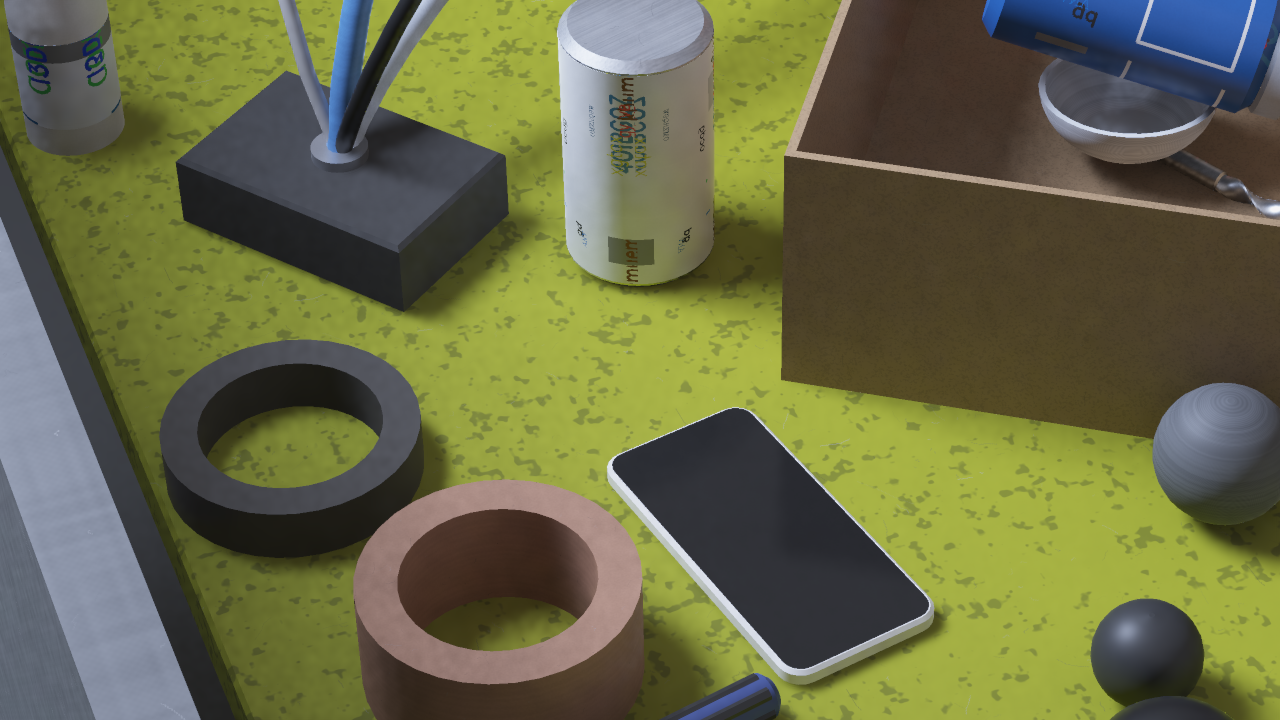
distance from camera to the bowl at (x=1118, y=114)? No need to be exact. 150 centimeters.
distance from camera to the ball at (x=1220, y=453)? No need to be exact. 128 centimeters.
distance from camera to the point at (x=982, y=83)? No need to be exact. 154 centimeters.
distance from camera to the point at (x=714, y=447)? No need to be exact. 135 centimeters.
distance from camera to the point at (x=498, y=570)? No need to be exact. 129 centimeters.
